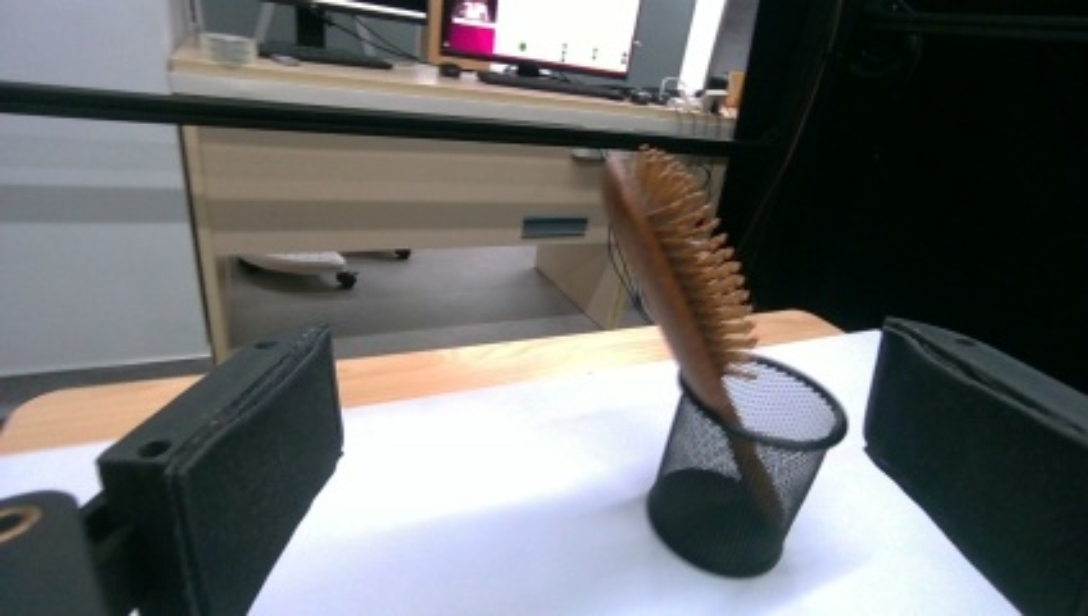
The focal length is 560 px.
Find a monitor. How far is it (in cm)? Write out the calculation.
Location: (560, 34)
Endpoints: (442, 39), (632, 39)
Apparent span = 632 - 442 = 190 px
Actual span ≈ 59.7 cm
Depth = focal length * actual span / apparent span = 560 * 59.7 / 190 = 176.0 cm
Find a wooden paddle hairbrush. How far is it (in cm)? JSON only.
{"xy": [681, 260], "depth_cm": 23.6}
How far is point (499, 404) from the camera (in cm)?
42.2
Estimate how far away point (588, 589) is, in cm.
28.8
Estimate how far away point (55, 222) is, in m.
1.088
